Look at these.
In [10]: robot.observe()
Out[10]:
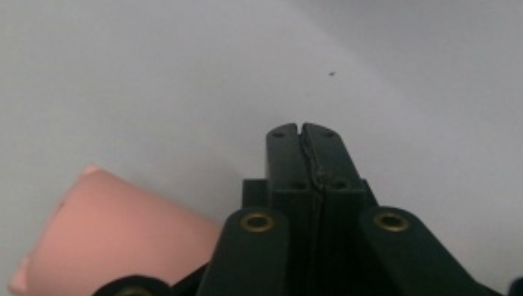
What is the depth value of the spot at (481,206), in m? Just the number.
0.129
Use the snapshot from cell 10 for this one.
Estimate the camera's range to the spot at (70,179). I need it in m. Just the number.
0.118
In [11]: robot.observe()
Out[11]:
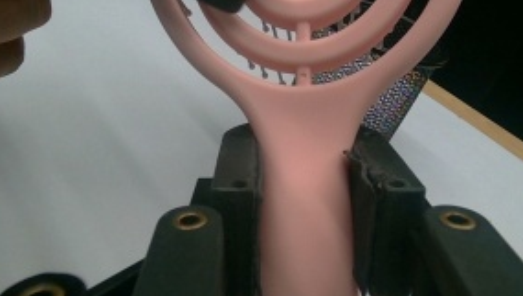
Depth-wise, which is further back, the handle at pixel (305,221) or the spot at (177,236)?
handle at pixel (305,221)
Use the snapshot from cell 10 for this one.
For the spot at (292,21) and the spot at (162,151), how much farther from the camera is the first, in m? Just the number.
0.029
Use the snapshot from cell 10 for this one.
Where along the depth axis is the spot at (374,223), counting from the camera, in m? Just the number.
0.068
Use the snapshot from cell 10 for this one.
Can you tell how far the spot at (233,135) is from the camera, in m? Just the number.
0.130
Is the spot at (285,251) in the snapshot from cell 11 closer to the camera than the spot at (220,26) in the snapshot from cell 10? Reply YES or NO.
YES.
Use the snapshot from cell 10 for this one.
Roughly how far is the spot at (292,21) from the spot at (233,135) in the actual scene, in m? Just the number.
0.055
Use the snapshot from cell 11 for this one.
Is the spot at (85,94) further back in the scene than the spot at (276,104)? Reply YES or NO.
YES.
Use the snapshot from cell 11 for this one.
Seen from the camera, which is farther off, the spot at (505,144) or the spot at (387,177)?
spot at (505,144)
